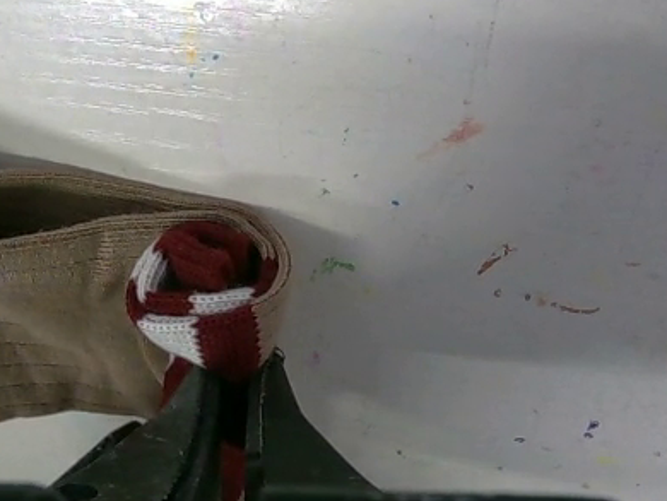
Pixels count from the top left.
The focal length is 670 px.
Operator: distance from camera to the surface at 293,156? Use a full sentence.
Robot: Along the camera's viewing axis, the surface at 293,156 is 12.3 cm out.
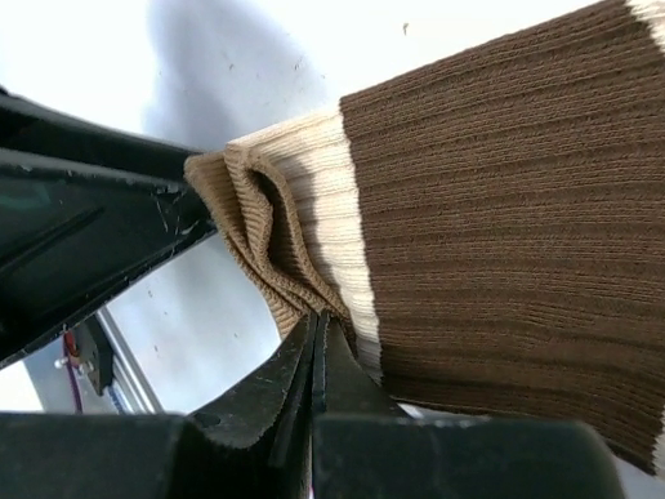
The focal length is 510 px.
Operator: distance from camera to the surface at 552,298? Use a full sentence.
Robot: Along the camera's viewing axis, the surface at 552,298 is 9.0 cm out.
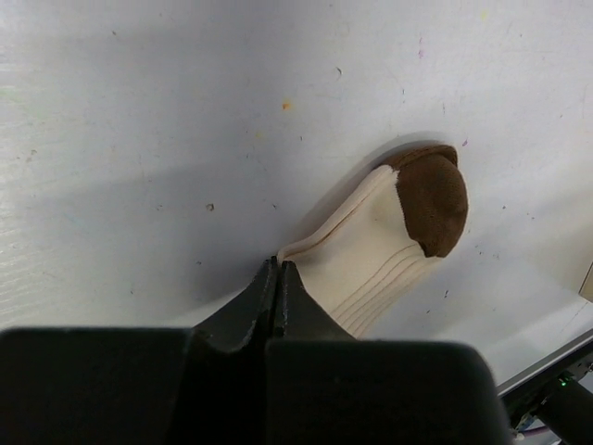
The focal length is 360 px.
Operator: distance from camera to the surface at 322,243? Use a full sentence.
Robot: Along the camera's viewing axis, the surface at 322,243 is 15.2 cm out.
